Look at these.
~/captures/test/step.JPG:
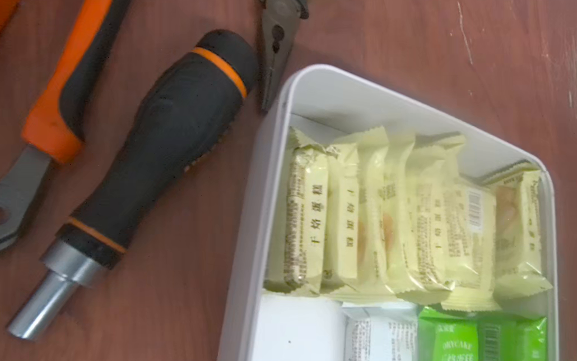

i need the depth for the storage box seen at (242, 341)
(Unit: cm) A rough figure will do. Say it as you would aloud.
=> Fifteen centimetres.
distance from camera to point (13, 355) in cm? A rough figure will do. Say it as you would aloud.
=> Seventeen centimetres.
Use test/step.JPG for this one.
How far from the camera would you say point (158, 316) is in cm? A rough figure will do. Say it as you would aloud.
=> Nineteen centimetres.
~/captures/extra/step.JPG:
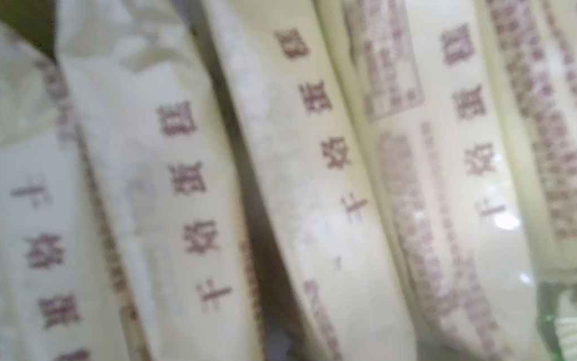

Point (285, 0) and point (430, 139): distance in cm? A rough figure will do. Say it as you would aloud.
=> Three centimetres.
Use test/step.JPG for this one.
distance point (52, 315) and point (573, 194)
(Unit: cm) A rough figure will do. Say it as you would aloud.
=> Thirty-nine centimetres.
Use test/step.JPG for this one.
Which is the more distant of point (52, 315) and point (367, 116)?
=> Point (367, 116).
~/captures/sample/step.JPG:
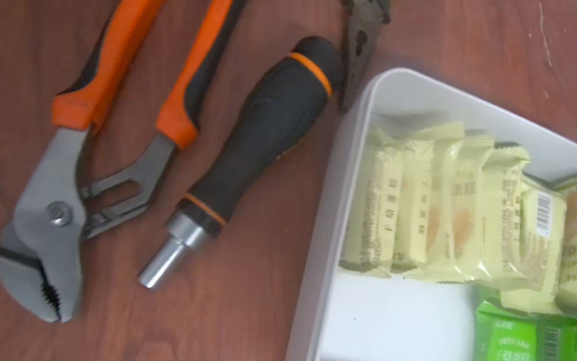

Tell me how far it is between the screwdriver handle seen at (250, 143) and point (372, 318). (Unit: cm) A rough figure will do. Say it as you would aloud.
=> Twelve centimetres.
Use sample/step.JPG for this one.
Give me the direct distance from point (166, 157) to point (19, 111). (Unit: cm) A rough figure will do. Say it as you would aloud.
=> Seven centimetres.
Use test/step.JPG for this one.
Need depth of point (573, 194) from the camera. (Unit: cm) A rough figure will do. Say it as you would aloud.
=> Thirty-one centimetres.
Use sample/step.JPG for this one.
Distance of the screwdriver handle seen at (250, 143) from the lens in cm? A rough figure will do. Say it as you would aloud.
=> Twenty centimetres.
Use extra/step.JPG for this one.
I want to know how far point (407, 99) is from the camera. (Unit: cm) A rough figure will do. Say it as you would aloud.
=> Six centimetres.
